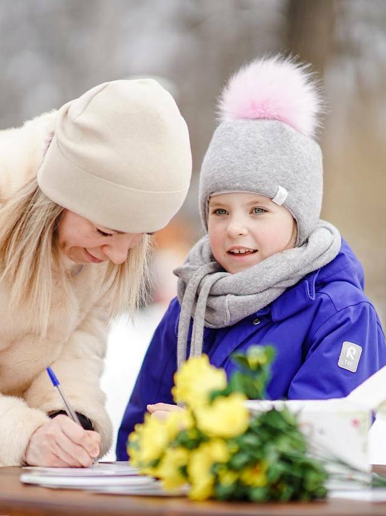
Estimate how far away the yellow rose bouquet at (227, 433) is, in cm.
158.4
